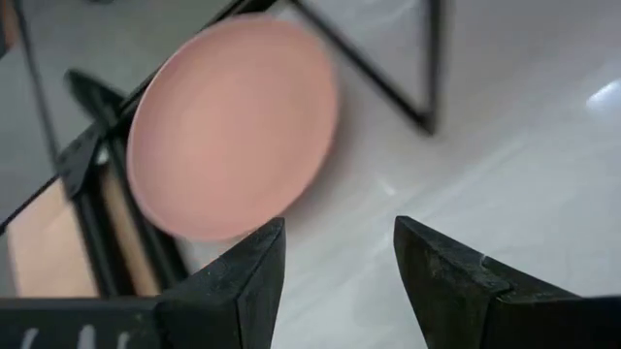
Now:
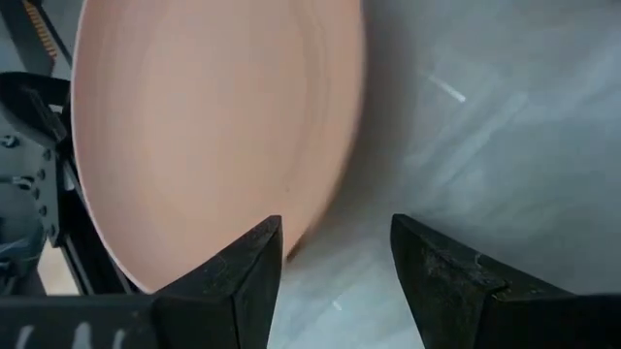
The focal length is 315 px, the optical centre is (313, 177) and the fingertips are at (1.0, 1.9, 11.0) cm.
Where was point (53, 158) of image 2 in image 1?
[96, 138]
